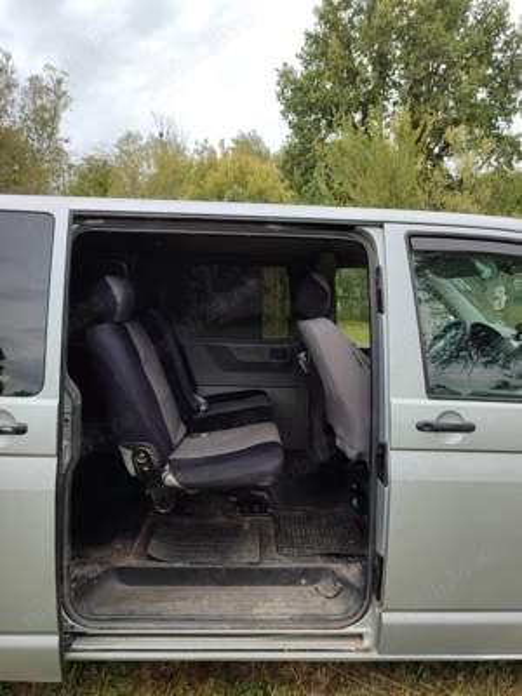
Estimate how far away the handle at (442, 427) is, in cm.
177.1
